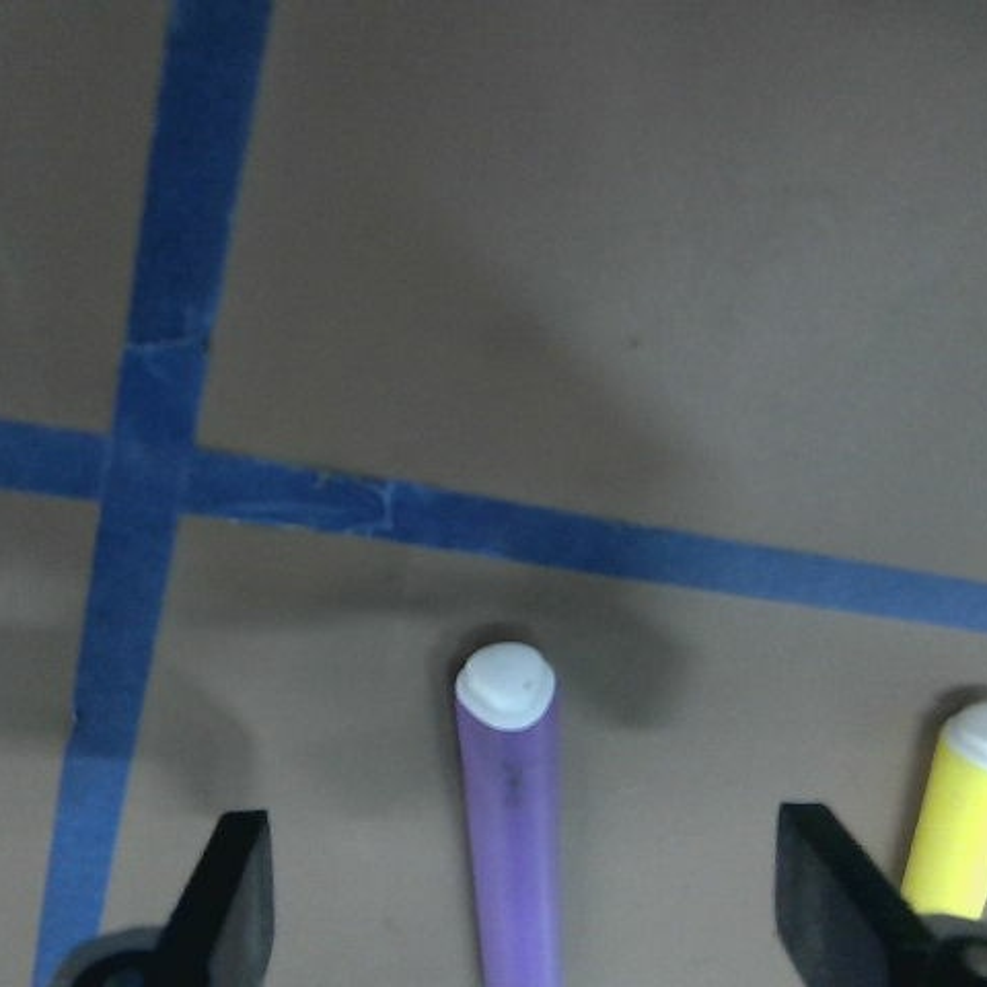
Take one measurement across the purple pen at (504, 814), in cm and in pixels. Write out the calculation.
Physical size ≈ 1.7 cm
Opposite edges: (465, 815), (558, 813)
Apparent size = √((558 − 465)² + (815 − 813)²) = 93 px
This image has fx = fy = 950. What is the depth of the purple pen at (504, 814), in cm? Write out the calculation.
Depth = focal length × physical size / apparent size = 950 × 1.7 / 93 = 17.4 cm
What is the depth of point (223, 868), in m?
0.128
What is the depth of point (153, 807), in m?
0.163
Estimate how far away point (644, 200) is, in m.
0.126
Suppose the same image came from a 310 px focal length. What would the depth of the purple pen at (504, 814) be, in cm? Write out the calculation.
Depth = focal length × physical size / apparent size = 310 × 1.7 / 93 = 5.7 cm
